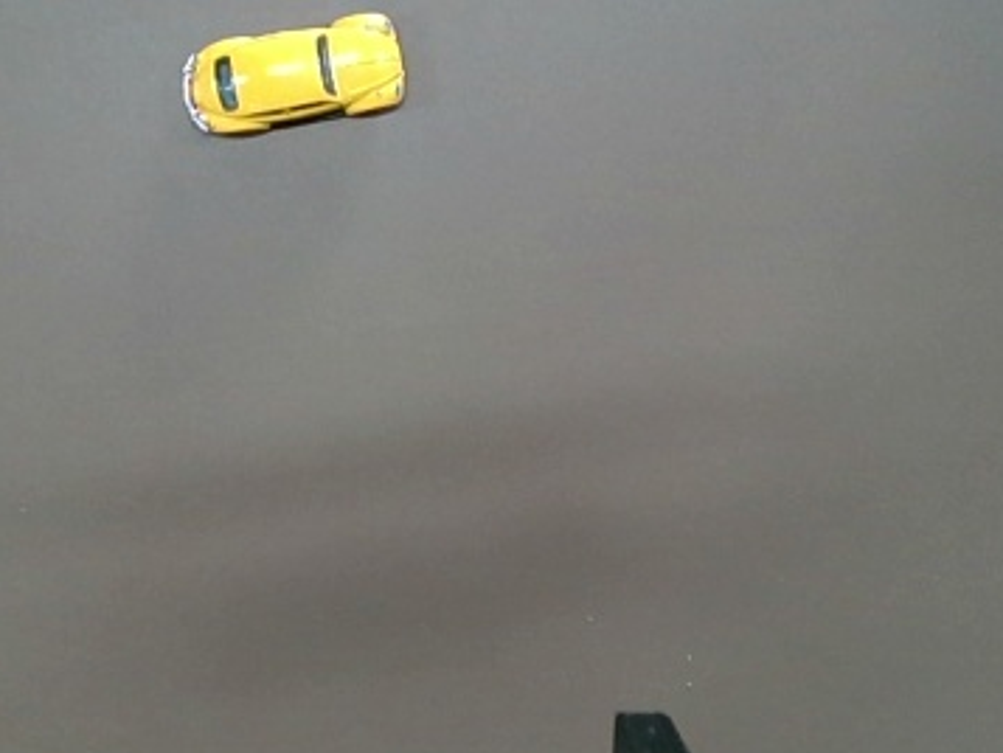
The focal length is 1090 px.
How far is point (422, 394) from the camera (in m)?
0.579
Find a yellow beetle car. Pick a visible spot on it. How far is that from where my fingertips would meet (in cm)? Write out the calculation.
Where the fingertips would meet: pixel (297, 735), depth ≈ 16.4 cm
Yellow beetle car: pixel (296, 77), depth ≈ 52.6 cm
Ahead = object depth − fingertip depth = 52.6 − 16.4 = 36.2 cm
Right of the fingertips ≈ -2.3 cm
Down from the fingertips ≈ -18.1 cm
Straight-line distance = √(ahead² + right² + down²) = √(36.2² + (-2.3)² + (-18.1)²) = 40.5 cm
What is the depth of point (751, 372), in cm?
57.7
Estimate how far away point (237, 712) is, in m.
0.602
